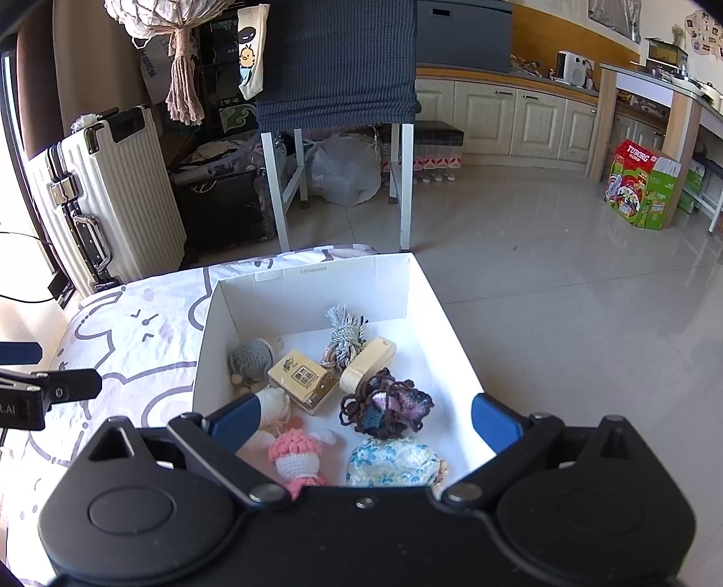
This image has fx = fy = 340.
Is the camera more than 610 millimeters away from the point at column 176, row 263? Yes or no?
Yes

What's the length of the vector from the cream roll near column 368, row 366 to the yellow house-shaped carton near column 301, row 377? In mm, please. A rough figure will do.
82

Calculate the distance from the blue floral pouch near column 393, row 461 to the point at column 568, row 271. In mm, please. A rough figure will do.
843

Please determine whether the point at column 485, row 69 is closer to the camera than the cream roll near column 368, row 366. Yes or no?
No

